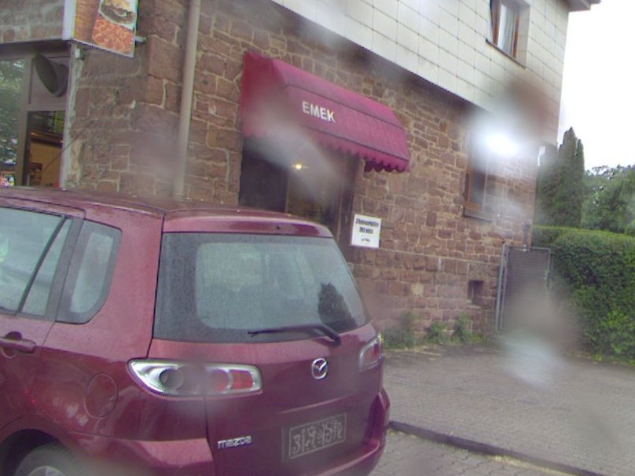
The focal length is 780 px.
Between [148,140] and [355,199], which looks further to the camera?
[355,199]

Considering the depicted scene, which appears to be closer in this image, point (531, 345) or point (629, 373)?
point (629, 373)

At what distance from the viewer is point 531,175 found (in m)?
14.9

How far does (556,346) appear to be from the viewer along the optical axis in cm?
1280

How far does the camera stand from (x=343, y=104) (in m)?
9.07

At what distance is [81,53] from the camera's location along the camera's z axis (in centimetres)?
857

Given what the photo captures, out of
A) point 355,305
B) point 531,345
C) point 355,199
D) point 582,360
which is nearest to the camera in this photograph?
point 355,305

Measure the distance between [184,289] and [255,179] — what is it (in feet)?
20.7

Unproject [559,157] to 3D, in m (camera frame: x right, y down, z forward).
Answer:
(12.49, -4.06, 38.79)

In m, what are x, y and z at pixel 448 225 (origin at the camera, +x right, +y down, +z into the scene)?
(2.15, -0.19, 12.51)

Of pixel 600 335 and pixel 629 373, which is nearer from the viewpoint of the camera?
pixel 629 373

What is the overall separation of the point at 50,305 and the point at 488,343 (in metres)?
10.4

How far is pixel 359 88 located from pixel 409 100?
1.22 meters

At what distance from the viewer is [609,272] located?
1231 cm

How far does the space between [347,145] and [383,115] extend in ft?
3.51

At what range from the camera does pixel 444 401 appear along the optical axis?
7.26 metres

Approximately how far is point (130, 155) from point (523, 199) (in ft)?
28.6

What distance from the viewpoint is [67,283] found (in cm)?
331

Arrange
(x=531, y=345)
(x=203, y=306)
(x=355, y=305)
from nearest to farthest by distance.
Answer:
1. (x=203, y=306)
2. (x=355, y=305)
3. (x=531, y=345)

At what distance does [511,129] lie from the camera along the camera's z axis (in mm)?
14054

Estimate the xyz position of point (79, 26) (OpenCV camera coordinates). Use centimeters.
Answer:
(-205, -181, 754)

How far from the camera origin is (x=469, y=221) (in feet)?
42.8

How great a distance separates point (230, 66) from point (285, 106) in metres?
0.80
